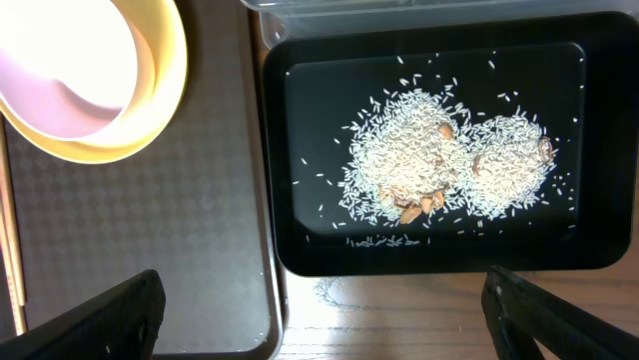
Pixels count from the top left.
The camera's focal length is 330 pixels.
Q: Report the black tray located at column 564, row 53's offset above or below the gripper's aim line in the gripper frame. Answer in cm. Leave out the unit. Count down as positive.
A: -5
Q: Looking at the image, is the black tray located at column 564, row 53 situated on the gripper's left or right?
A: right
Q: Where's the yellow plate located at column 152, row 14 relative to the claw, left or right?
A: left
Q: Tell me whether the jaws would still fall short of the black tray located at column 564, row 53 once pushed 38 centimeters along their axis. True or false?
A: False.
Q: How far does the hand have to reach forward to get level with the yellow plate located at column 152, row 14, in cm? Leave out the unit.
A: 24
